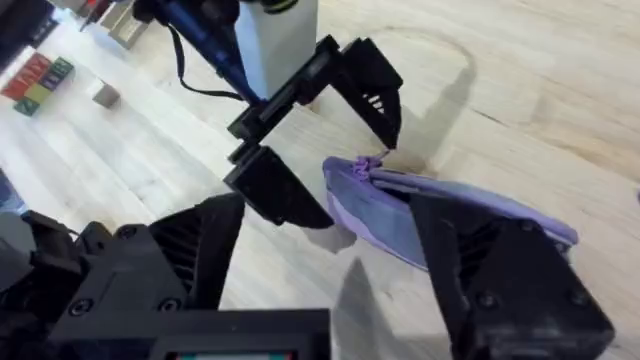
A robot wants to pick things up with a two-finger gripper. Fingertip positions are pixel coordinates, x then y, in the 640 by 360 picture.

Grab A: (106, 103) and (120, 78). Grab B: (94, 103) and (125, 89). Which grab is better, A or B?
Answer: B

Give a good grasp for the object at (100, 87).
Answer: [[95, 112], [121, 82]]

